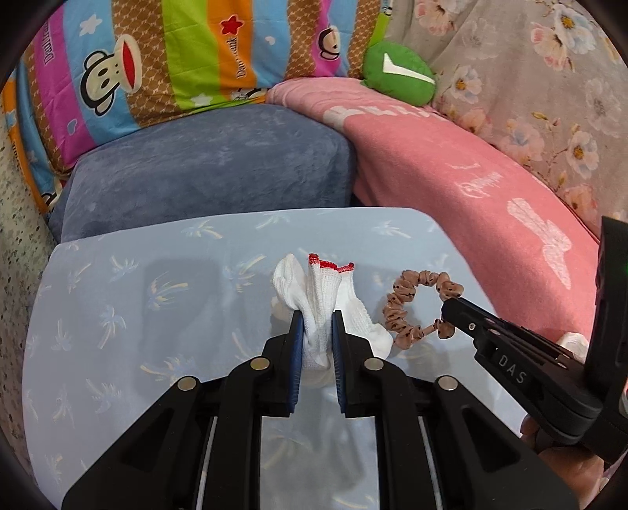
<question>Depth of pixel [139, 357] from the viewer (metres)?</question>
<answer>0.170 m</answer>
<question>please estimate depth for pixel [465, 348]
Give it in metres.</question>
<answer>0.227 m</answer>
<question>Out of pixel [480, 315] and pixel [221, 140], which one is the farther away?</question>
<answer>pixel [221, 140]</answer>
